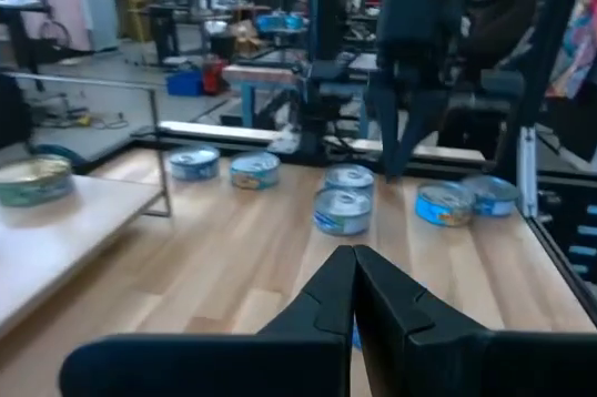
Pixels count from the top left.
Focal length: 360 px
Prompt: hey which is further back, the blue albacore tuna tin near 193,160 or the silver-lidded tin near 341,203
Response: the blue albacore tuna tin

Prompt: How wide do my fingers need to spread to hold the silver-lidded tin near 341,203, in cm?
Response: about 7.6 cm

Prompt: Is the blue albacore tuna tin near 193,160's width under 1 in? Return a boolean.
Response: false

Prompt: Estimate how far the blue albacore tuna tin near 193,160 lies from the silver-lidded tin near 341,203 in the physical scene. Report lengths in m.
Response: about 0.280 m

